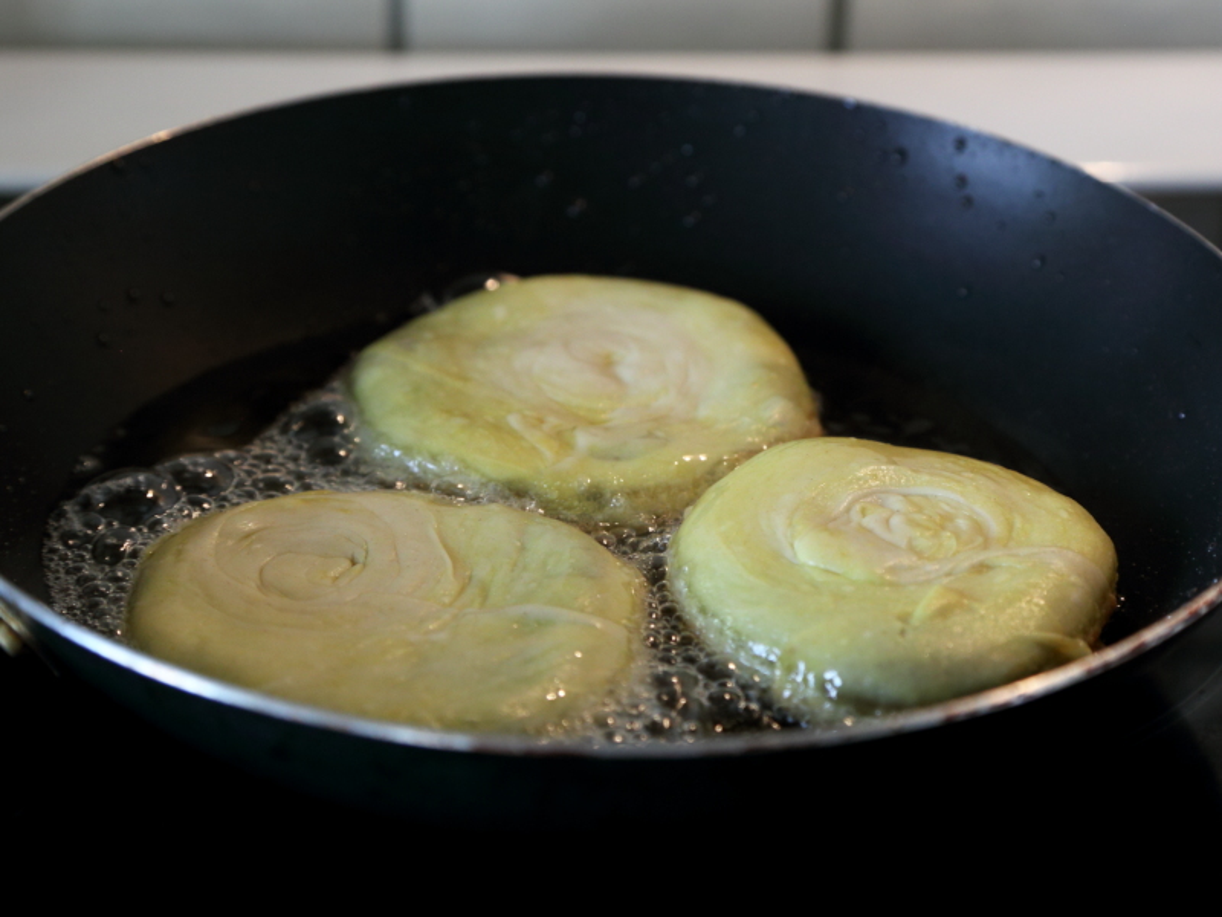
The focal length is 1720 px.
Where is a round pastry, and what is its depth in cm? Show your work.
Location: (394, 610)
Opposite edges: (138, 587), (637, 628)
Apparent size = sqrt((637 - 138)^2 + (628 - 587)^2) = 501 px
Real size ≈ 10.5 cm
Depth = focal length * real size / apparent size = 1720 * 10.5 / 501 = 36.0 cm
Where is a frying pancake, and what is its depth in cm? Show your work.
Location: (585, 395)
Opposite edges: (352, 385), (810, 395)
Apparent size = sqrt((810 - 352)^2 + (395 - 385)^2) = 458 px
Real size ≈ 11.5 cm
Depth = focal length * real size / apparent size = 1720 * 11.5 / 458 = 43.2 cm
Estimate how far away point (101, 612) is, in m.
0.375
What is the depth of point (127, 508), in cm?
40.6
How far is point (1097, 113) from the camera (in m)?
0.558
